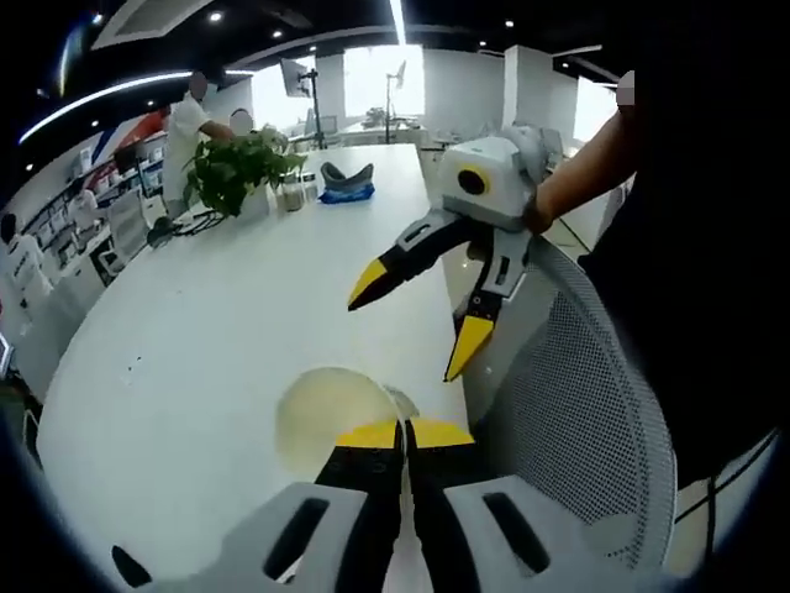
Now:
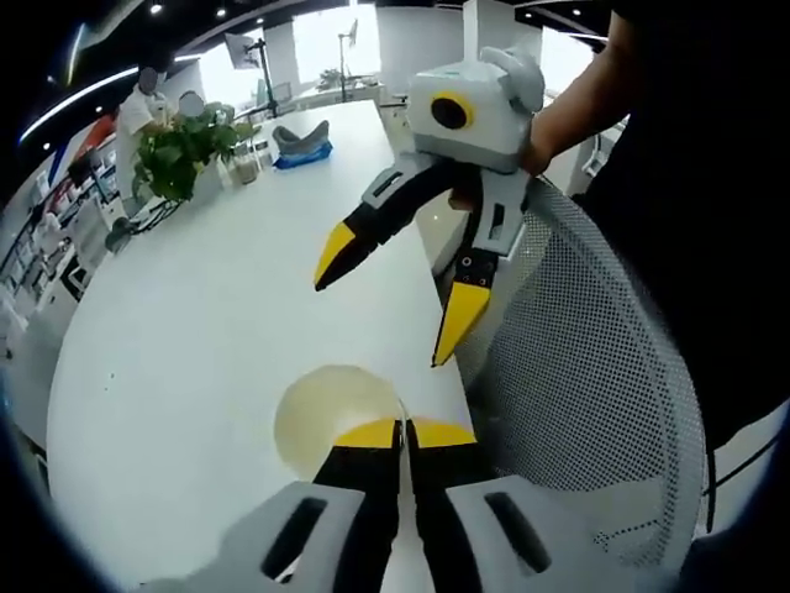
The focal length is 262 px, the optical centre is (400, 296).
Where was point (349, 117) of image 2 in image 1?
[392, 161]
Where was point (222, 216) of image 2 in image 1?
[267, 237]
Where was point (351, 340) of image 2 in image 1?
[373, 359]
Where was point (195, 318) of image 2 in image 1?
[234, 321]
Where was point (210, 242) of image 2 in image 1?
[254, 258]
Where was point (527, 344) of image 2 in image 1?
[525, 378]
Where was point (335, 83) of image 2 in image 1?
[379, 122]
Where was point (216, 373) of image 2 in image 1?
[248, 370]
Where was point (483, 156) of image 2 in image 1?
[495, 217]
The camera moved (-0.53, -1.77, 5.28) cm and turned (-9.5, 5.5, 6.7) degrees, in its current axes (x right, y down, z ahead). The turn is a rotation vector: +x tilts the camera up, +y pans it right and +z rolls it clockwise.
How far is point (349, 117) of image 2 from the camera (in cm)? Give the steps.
Same point in image 1: (392, 161)
Lens distortion: too large to triangulate
Depth ≈ 104.6 cm
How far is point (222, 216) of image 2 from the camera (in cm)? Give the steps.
Same point in image 1: (267, 237)
Lens distortion: too large to triangulate
Depth ≈ 51.1 cm
